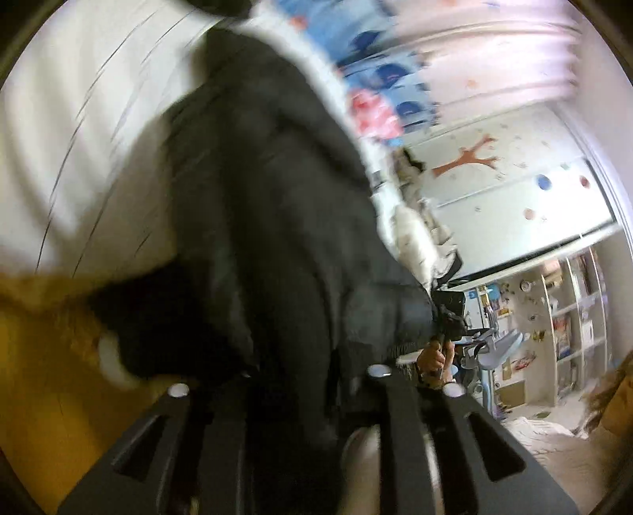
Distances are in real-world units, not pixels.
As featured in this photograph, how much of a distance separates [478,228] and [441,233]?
1.384 ft

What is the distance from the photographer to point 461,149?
5.315 ft

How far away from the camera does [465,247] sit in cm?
161.6

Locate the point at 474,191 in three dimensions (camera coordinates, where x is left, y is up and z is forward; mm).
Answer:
(-1239, 586, 1578)

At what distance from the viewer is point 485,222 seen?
1526 millimetres

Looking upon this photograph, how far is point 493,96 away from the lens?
44.11 inches

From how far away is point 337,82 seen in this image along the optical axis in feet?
2.939

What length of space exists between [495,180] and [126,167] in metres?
2.142

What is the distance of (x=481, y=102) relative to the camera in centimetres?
122.3

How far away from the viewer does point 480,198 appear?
155.2cm

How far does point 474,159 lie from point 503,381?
2.242m

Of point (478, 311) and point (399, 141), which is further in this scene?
point (478, 311)

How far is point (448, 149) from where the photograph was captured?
168.2 cm

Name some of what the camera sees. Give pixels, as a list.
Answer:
- black puffer jacket (269, 198)

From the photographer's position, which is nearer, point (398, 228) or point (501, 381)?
point (398, 228)

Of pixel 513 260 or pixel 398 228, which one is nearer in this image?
pixel 398 228

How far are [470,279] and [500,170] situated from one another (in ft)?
3.092

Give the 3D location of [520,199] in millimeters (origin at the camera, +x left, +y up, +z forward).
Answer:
(-1574, 514, 1354)
